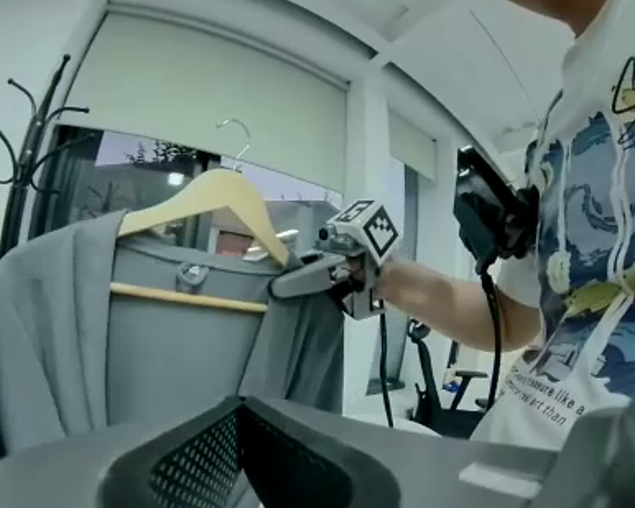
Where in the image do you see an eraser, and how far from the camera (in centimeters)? I don't see any eraser in this image.
Where in the image can you see any garment? [170, 347]
Need depth of point [454, 255] from the camera. Use centimeters. Answer in a sentence. I'd say 192.4 cm.
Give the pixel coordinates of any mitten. I can't see the mitten here.
